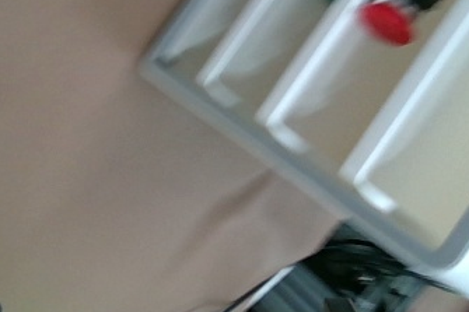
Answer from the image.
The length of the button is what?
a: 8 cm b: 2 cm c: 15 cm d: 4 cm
d
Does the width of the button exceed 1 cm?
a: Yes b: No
a
